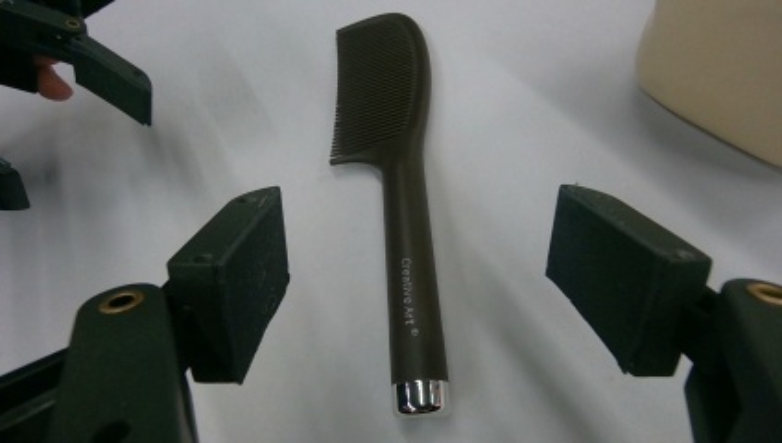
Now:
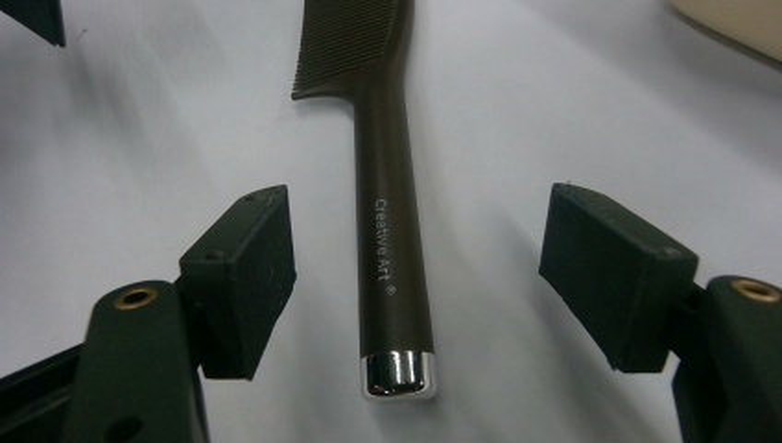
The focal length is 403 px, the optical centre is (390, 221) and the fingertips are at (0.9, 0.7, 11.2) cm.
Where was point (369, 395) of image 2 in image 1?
[399, 414]
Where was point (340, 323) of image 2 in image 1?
[373, 355]
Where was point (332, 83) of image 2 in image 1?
[363, 152]
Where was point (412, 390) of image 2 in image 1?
[432, 410]
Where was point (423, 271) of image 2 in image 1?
[439, 316]
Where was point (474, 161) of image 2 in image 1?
[482, 220]
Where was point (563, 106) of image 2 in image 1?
[554, 172]
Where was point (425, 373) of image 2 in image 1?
[441, 397]
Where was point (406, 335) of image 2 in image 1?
[427, 367]
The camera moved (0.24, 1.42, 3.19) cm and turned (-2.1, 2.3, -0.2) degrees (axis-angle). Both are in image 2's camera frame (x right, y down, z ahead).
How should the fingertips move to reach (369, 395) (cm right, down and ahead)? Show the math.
Same point in image 1: (399, 414)
Lens distortion: small
Corrected for the turn = (399, 414) rotated by (2.1, -2.3, 0.2) degrees = (382, 396)
Shift in x = 382 - 369 = 13 px
Pixels from centre = 382 - 390 = -8 px
Depth = (focal length × move right - pixels from centre × move ahead) / shift = (403 × 0.24 - (-8) × 3.19) / 13 = (96.72 - (-25.52)) / 13 = 122.24 / 13 = 9.4 cm
Right of the camera = (x - centre x) × depth / focal length = (369 - 390) × 9.4 / 403 = -0.5 cm
Down from the camera = (y - centre y) × depth / focal length = (395 - 221) × 9.4 / 403 = 4.1 cm
From the fingertips = (right, down, depth) - fingertips = (-0.5, 4.1, 9.4) - (0.9, 0.7, 11.2) = (-1.4, 3.4, -1.8) cm
If I closed now, would that point be between the fingertips? no
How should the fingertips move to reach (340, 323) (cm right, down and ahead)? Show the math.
Same point in image 1: (373, 355)
Lens distortion: small
Corrected for the turn = (373, 355) rotated by (2.1, -2.3, 0.2) degrees = (357, 339)
Shift in x = 357 - 340 = 17 px
Pixels from centre = 357 - 390 = -33 px
Depth = (focal length × move right - pixels from centre × move ahead) / shift = (403 × 0.24 - (-33) × 3.19) / 17 = (96.72 - (-105.27)) / 17 = 201.99 / 17 = 11.9 cm
Right of the camera = (x - centre x) × depth / focal length = (340 - 390) × 11.9 / 403 = -1.5 cm
Down from the camera = (y - centre y) × depth / focal length = (323 - 221) × 11.9 / 403 = 3.0 cm
From the fingertips = (right, down, depth) - fingertips = (-1.5, 3.0, 11.9) - (0.9, 0.7, 11.2) = (-2.4, 2.3, 0.7) cm
If I closed now, would that point be between the fingertips? no
